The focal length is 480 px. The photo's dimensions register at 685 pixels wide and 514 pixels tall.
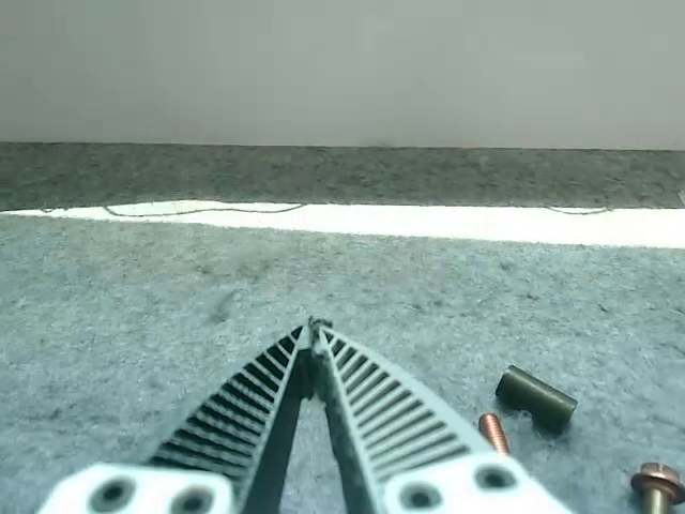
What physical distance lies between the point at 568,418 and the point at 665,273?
0.532 feet

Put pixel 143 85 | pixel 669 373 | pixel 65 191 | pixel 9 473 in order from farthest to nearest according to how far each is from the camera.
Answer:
1. pixel 143 85
2. pixel 65 191
3. pixel 669 373
4. pixel 9 473

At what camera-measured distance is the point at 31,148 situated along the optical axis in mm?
456

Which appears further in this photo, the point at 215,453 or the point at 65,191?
the point at 65,191

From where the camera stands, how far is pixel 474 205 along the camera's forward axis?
1.266 ft

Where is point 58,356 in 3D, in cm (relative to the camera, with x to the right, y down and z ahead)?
(-15.6, 5.4, 26.5)

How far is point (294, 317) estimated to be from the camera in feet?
0.94

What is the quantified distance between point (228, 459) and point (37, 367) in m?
0.23

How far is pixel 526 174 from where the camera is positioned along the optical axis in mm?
424

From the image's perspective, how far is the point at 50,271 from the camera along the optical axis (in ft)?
1.05

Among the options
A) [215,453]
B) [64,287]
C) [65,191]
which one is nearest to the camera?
[215,453]

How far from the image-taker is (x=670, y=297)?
0.30 m

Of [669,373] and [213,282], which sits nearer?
[669,373]

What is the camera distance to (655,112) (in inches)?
17.37

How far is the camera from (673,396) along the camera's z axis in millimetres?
247

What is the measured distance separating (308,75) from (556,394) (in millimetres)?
325

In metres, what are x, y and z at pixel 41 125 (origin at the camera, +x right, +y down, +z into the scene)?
(-0.285, -0.124, 0.457)

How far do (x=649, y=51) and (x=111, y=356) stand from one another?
47.0 cm

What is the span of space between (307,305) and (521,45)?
0.956 feet

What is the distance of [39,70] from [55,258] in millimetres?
203

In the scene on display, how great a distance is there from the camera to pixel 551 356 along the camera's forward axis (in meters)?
0.27

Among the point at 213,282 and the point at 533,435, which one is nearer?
the point at 533,435

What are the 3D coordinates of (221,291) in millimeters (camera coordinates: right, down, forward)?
(-77, 22, 305)
